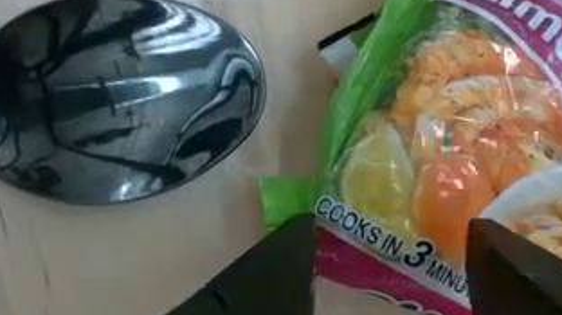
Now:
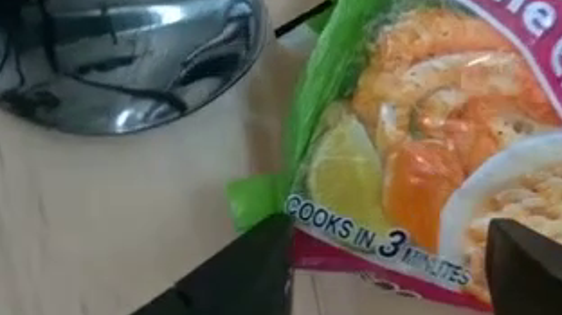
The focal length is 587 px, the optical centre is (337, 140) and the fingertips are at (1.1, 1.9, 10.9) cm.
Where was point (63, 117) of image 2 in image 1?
[65, 189]
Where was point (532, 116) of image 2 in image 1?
out of view
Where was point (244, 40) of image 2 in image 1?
[245, 105]
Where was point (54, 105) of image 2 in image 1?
[55, 178]
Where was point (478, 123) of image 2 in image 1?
[509, 144]
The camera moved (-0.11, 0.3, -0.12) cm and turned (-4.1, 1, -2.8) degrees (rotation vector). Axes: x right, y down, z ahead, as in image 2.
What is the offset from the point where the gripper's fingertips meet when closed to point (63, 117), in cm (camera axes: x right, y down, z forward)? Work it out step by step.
Match in image 1: (65, 189)
Lens distortion: small
Corrected for the turn = (65, 189) rotated by (4.1, -1, 2.8) degrees = (52, 133)
Shift in y = 133 - 117 = 16 px
Pixels from centre = 133 - 140 = -7 px
Depth = (focal length × move down - pixels from centre × move ahead) / shift = (587 × 0.3 - (-7) × (-0.12)) / 16 = (176.1 - 0.84) / 16 = 175.26 / 16 = 11.0 cm
Right of the camera = (x - centre x) × depth / focal length = (63 - 337) × 11.0 / 587 = -5.1 cm
Down from the camera = (y - centre y) × depth / focal length = (117 - 140) × 11.0 / 587 = -0.4 cm
From the fingertips = (right, down, depth) - fingertips = (-5.1, -0.4, 11.0) - (1.1, 1.9, 10.9) = (-6.2, -2.3, 0.1) cm
Between the fingers? no
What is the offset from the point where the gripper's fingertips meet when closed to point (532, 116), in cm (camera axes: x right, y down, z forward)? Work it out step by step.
Match in image 1: out of view, so can't triangulate
Depth by eye ≈ 13.0 cm
Right of the camera = (x - centre x) × depth / focal length = (532 - 337) × 13.0 / 587 = 4.3 cm
Down from the camera = (y - centre y) × depth / focal length = (116 - 140) × 13.0 / 587 = -0.5 cm
From the fingertips = (right, down, depth) - fingertips = (4.3, -0.5, 13.0) - (1.1, 1.9, 10.9) = (3.2, -2.4, 2.1) cm
Between the fingers? no
